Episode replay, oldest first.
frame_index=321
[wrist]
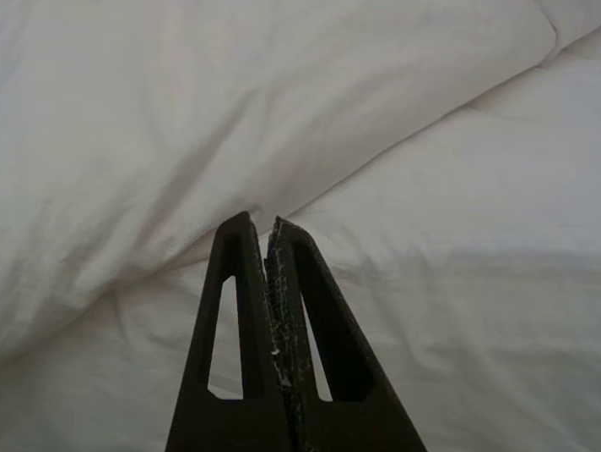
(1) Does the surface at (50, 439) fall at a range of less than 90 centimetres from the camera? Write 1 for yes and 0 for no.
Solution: 1
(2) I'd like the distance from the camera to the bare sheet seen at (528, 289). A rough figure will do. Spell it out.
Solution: thirty-five centimetres
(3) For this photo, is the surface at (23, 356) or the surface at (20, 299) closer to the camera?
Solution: the surface at (20, 299)
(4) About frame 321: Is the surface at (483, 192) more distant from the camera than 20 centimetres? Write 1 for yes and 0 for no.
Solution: 1
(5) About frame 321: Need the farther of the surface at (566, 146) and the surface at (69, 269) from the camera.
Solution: the surface at (566, 146)
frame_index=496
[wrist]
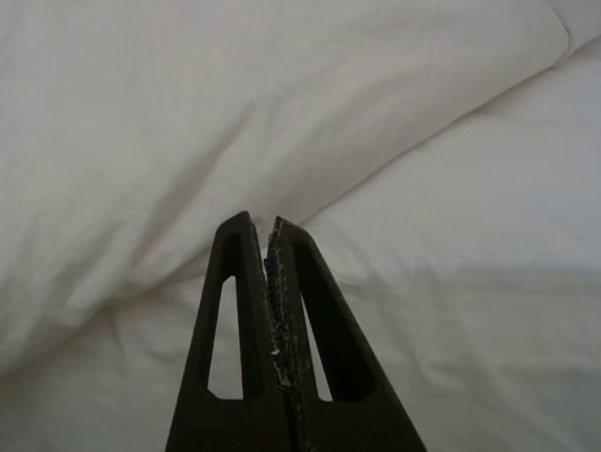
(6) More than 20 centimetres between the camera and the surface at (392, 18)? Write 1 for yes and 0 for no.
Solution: 1
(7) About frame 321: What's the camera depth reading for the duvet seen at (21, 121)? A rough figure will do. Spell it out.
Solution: twenty-nine centimetres
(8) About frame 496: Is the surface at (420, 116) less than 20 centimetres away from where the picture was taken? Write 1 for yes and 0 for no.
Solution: 0
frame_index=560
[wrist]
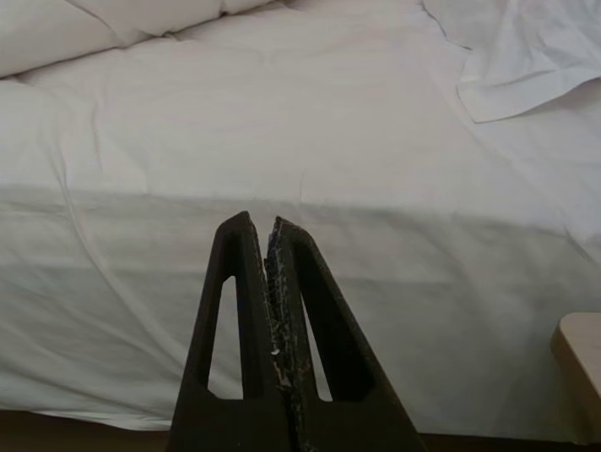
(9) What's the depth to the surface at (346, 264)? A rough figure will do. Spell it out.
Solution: forty centimetres
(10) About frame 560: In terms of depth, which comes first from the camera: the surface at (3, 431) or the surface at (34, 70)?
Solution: the surface at (34, 70)
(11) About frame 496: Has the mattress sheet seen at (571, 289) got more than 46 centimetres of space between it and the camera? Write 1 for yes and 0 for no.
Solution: 0
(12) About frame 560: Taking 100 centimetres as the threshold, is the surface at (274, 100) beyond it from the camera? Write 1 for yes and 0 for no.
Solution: 0
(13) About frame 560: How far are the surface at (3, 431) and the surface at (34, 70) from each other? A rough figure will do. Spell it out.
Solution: forty-three centimetres
